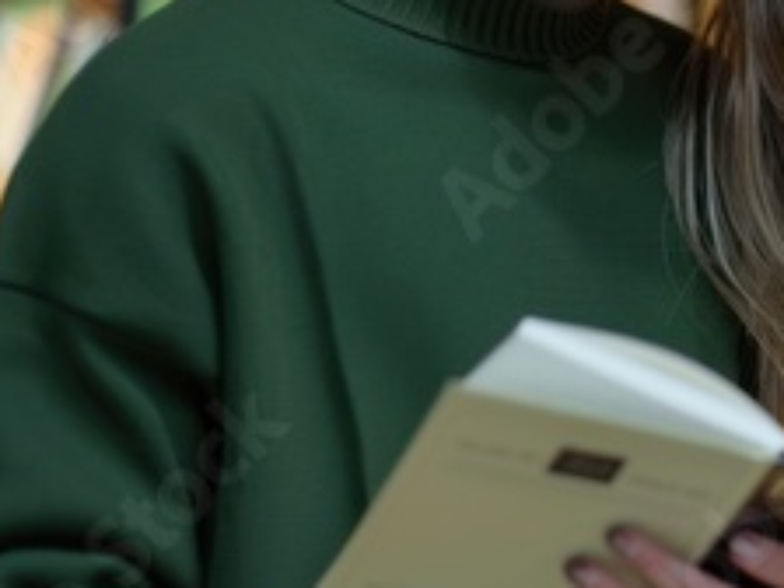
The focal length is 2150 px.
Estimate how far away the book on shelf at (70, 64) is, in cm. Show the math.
Edges: (114, 24), (39, 112)
Actual size ≈ 14.7 cm
Apparent size = √((114 - 39)² + (112 - 24)²) = 116 px
Depth = focal length × actual size / apparent size = 2150 × 14.7 / 116 = 272.5 cm
